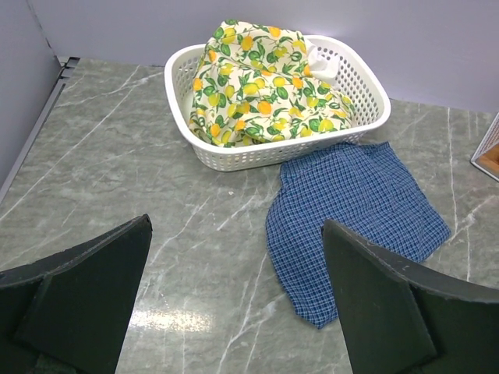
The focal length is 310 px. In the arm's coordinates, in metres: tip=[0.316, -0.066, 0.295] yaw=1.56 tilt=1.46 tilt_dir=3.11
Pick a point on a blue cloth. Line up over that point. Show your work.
Blue cloth: at (357, 186)
Where the gripper would land: (211, 323)
Offset right in the picture ≈ 0.199 m
Offset up in the picture ≈ 0.184 m
Picture right, in the arm's axes = (cos(yaw), sin(yaw)) = (cos(1.56), sin(1.56)) = (0.011, 1.000)
Picture up, in the arm's axes = (-sin(yaw), cos(yaw)) = (-1.000, 0.011)
Move = offset right * picture right + offset up * picture up = 0.199 * (0.011, 1.000) + 0.184 * (-1.000, 0.011) = (-0.182, 0.201) m
New position = tip + move = (0.316, -0.066) + (-0.182, 0.201) = (0.134, 0.135) m
Length of the move = sqrt((-0.182)^2 + 0.201^2) = 0.271 m
Lined up already (within 0.02 m)? 0.271 >= 0.02, so no
